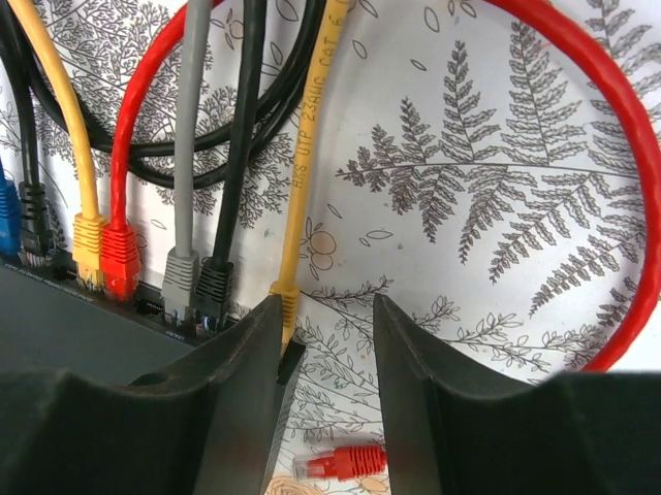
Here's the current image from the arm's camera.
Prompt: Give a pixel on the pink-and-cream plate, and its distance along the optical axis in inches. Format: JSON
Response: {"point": null, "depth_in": null}

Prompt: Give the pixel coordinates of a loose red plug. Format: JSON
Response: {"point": [346, 460]}

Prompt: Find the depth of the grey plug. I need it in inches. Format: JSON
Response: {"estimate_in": 6.3}

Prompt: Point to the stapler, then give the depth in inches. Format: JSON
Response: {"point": null, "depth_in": null}

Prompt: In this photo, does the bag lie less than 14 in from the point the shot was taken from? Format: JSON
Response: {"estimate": null}

